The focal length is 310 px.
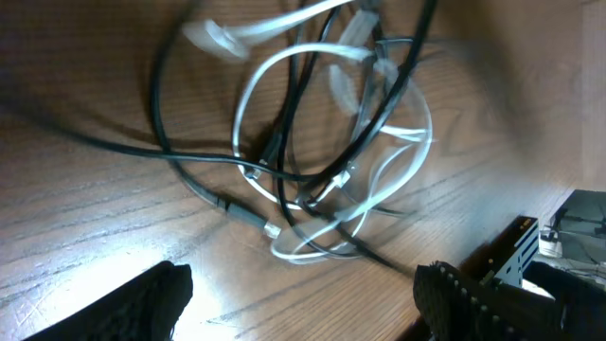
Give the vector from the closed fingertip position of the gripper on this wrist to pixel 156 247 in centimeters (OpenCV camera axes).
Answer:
(-8.2, 0.9, 7.6)

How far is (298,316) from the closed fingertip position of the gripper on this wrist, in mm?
161

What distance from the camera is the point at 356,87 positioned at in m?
0.25

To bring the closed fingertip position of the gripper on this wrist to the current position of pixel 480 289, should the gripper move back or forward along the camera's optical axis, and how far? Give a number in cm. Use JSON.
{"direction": "back", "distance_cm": 2.1}

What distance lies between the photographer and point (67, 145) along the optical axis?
14.3 centimetres

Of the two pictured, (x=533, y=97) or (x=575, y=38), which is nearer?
(x=533, y=97)

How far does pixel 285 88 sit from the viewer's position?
214 millimetres

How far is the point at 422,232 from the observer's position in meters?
0.33

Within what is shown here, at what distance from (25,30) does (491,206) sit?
19.80 inches

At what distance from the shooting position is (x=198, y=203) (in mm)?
183

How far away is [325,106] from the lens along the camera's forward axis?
23.6 cm

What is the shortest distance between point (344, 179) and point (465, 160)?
0.677 ft

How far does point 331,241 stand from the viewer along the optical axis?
0.825 feet

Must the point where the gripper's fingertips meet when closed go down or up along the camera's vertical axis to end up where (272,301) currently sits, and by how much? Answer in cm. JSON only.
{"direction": "down", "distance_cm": 6.0}

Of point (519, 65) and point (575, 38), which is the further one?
point (575, 38)

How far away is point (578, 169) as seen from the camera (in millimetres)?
712

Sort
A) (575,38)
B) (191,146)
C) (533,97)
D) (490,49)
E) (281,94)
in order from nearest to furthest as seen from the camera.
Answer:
(191,146), (281,94), (490,49), (533,97), (575,38)

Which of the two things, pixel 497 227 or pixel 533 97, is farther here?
pixel 533 97

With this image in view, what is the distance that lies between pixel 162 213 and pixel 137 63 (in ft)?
0.27

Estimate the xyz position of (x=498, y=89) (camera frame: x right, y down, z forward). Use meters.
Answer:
(0.265, -0.112, 0.418)

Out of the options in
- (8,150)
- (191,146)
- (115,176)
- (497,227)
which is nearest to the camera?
(8,150)

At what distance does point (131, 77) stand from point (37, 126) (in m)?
0.05

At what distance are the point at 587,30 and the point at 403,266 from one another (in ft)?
2.39

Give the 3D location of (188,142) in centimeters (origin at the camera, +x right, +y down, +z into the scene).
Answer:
(-6.7, -1.7, 17.7)

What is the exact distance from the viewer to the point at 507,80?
1.429ft

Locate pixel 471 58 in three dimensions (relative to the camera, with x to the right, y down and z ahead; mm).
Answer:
(199, -136, 366)
